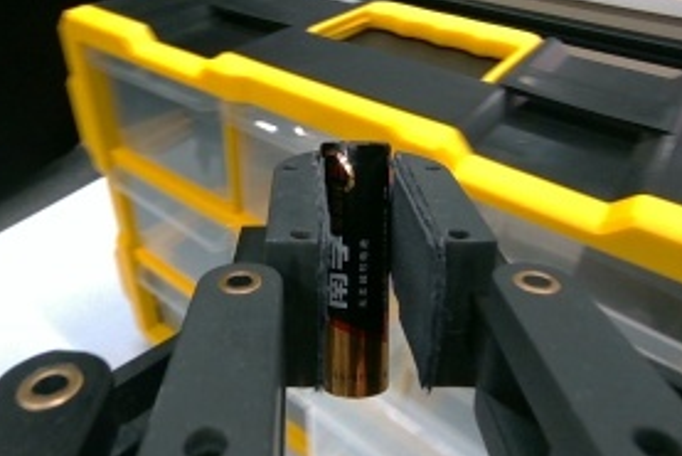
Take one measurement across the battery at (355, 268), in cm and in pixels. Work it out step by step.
Physical size ≈ 5.0 cm
Opposite edges: (355, 144), (355, 395)
Size in the image = 395 - 144 = 251 px
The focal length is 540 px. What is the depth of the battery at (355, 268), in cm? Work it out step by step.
Depth = focal length · physical size / size in the image = 540 · 5.0 / 251 = 10.8 cm
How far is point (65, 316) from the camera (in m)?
0.525
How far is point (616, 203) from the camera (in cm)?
17.9
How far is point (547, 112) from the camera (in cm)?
23.3
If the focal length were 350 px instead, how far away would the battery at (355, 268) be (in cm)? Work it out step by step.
Depth = focal length · physical size / size in the image = 350 · 5.0 / 251 = 7.0 cm
